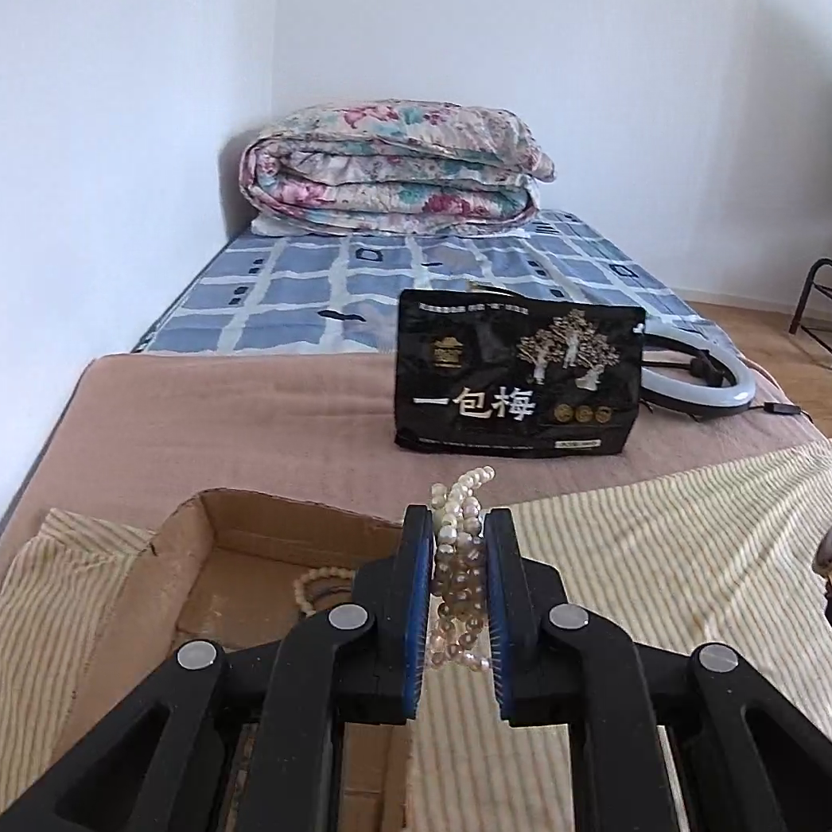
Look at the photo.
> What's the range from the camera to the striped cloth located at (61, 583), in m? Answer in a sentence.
The striped cloth located at (61, 583) has a depth from the camera of 0.268m.
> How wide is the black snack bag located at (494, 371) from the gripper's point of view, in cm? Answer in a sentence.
For the black snack bag located at (494, 371), the width is 15.0cm.
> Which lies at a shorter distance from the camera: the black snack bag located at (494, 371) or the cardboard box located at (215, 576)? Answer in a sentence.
Comparing the black snack bag located at (494, 371) with the cardboard box located at (215, 576), the nearer to the camera is the cardboard box.
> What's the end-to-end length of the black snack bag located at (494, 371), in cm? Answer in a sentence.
The longest measurement of the black snack bag located at (494, 371) is around 23.0cm.
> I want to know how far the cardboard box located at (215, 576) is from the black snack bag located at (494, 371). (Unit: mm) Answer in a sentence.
The distance from the cardboard box located at (215, 576) to the black snack bag located at (494, 371) is 292mm.
